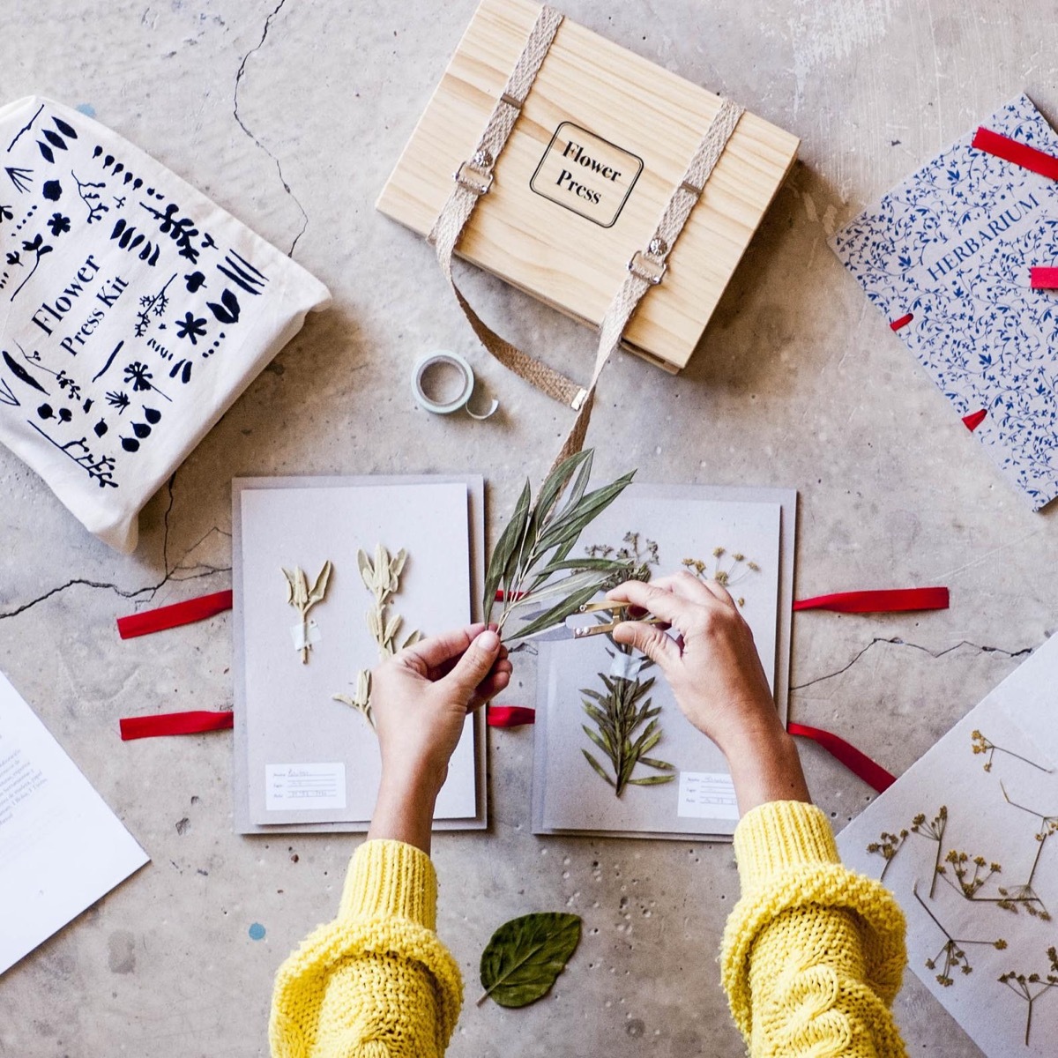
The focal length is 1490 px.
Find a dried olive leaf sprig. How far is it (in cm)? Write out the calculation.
Pixel: (552, 548)
Edge pixels: (510, 637), (592, 450)
Size in the image = √((592 - 510)² + (637 - 450)²) = 204 px
Real size ≈ 16.1 cm
Depth = focal length · real size / size in the image = 1490 · 16.1 / 204 = 117.6 cm
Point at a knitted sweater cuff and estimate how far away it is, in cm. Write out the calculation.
Pixel: (781, 841)
Edge pixels: (735, 858), (829, 823)
Size in the image = √((829 - 735)² + (858 - 823)²) = 100 px
Real size ≈ 7.2 cm
Depth = focal length · real size / size in the image = 1490 · 7.2 / 100 = 107.3 cm
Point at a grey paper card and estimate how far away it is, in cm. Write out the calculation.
Pixel: (621, 678)
Edge pixels: (592, 830), (739, 488)
Size in the image = √((739 - 592)² + (830 - 488)²) = 372 px
Real size ≈ 32.3 cm
Depth = focal length · real size / size in the image = 1490 · 32.3 / 372 = 129.4 cm
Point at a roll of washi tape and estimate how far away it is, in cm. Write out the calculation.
Pixel: (440, 381)
Edge pixels: (417, 363), (488, 416)
Size in the image = √((488 - 417)² + (416 - 363)²) = 89 px
Real size ≈ 7.7 cm
Depth = focal length · real size / size in the image = 1490 · 7.7 / 89 = 128.9 cm
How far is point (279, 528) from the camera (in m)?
1.297
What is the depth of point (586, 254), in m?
1.248
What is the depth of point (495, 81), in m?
1.252
